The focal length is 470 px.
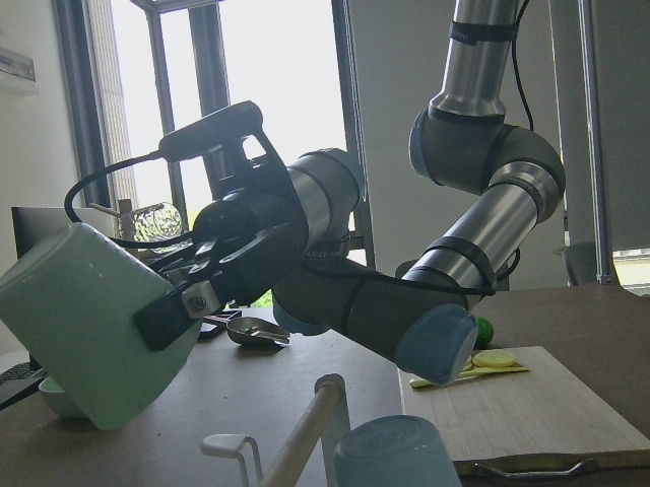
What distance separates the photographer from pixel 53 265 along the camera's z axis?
0.762ft

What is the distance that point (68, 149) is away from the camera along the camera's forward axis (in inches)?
113.75

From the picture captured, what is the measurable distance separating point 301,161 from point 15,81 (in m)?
2.683

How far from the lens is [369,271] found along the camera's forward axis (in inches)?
17.08

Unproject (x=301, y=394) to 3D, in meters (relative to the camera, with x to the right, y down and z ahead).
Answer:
(-0.037, 0.227, 0.725)

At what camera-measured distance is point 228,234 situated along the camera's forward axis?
32.7cm

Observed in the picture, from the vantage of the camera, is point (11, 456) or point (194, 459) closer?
point (194, 459)

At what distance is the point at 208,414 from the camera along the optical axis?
27.15 inches

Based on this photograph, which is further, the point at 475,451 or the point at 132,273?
the point at 475,451

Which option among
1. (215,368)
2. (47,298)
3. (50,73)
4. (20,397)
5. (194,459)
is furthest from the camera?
(50,73)

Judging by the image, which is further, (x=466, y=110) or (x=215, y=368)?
(x=215, y=368)

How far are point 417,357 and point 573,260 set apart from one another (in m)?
1.526

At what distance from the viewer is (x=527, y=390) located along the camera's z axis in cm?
61.2

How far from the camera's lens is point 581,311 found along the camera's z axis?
1.002 metres

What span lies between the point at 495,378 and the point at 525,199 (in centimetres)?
25.9

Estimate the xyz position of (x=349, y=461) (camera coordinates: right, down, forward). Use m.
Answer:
(0.012, 0.107, 0.235)

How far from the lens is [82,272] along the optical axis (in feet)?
0.787

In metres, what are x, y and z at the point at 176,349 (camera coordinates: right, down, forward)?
(-0.086, 0.060, 0.273)

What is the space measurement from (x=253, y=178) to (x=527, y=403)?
1.447 ft

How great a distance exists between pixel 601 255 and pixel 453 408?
90.7 centimetres

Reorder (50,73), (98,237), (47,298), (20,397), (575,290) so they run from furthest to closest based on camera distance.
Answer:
(50,73) > (575,290) > (20,397) > (98,237) > (47,298)

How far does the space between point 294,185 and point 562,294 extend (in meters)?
1.010

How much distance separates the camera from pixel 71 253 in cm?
23.8
